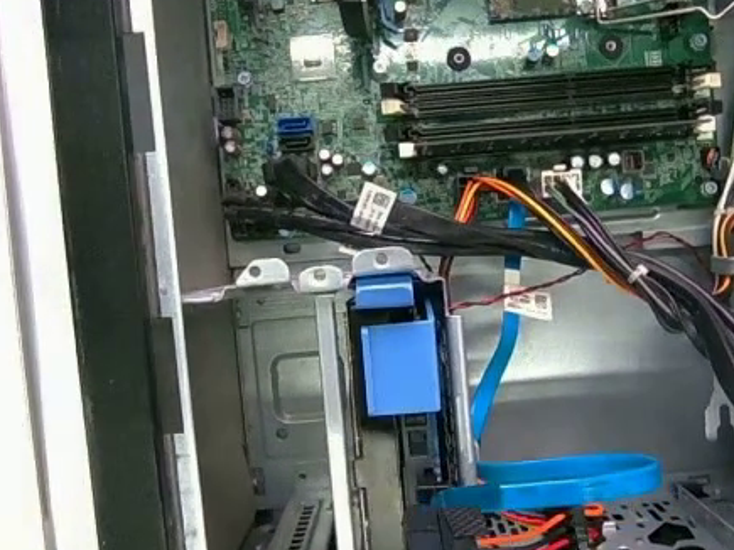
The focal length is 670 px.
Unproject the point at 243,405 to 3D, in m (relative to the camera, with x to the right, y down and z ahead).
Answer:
(-0.063, 0.067, 0.348)

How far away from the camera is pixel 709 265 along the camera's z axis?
327mm

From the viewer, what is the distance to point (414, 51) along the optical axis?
1.076ft

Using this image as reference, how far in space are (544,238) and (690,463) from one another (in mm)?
163

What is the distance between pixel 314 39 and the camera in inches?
12.98

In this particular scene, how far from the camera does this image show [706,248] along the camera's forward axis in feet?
1.077

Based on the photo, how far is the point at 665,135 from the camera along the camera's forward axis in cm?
32.2

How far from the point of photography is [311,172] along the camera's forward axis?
32.1 cm

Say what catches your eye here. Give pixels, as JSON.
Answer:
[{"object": "blue flat cable", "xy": [554, 479]}]

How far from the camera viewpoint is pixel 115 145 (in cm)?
17.6

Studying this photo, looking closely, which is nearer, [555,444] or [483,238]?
[483,238]

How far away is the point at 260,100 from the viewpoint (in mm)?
331

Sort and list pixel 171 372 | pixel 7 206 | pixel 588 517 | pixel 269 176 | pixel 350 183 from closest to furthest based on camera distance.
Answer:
pixel 171 372, pixel 588 517, pixel 269 176, pixel 350 183, pixel 7 206

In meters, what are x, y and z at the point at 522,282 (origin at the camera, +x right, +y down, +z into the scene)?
(0.074, 0.004, 0.316)

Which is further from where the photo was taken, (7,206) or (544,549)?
(7,206)

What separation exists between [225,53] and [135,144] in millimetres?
167

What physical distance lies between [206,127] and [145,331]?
157mm

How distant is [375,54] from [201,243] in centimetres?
12.7
